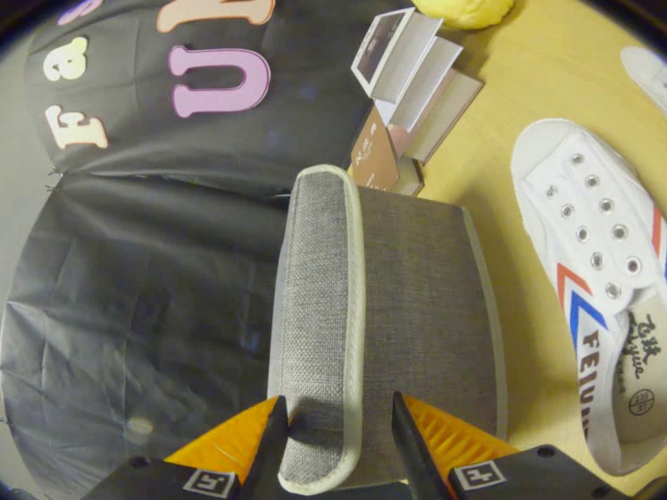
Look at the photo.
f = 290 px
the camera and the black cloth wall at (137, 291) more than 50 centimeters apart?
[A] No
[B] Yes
B
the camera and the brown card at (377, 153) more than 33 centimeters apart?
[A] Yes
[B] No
A
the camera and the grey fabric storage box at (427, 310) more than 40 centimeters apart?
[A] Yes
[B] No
B
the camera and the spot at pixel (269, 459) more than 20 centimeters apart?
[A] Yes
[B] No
B
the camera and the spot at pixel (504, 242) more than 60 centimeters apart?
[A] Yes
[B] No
B
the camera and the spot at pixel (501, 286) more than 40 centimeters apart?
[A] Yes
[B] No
B
